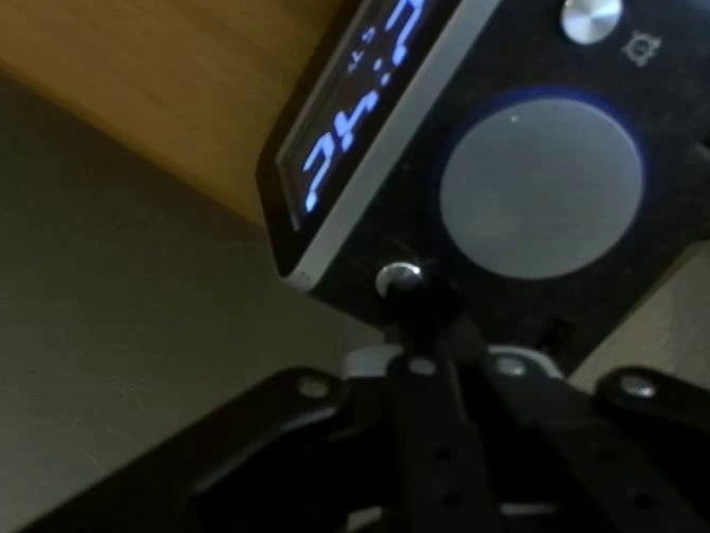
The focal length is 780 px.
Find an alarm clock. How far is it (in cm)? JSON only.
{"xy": [539, 179], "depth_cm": 15.4}
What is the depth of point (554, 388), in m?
0.122
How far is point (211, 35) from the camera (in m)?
0.215
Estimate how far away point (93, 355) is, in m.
0.493
